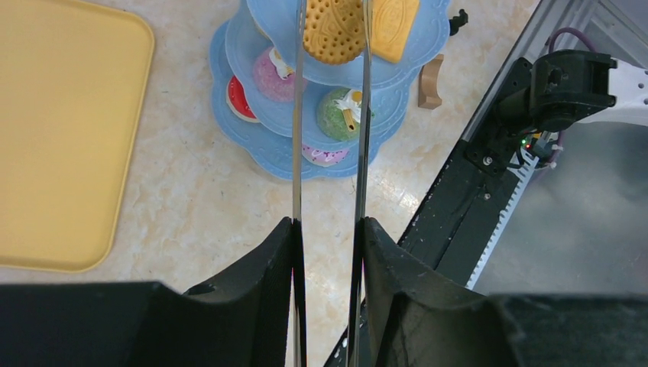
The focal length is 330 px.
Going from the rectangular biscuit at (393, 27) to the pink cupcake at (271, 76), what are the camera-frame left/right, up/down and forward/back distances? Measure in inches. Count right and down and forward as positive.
[-4.1, +0.6, +2.8]
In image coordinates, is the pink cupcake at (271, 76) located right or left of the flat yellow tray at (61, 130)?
right
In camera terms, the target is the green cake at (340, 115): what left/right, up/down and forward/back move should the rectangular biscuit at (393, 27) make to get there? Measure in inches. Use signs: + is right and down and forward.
[-1.5, +2.0, +3.0]
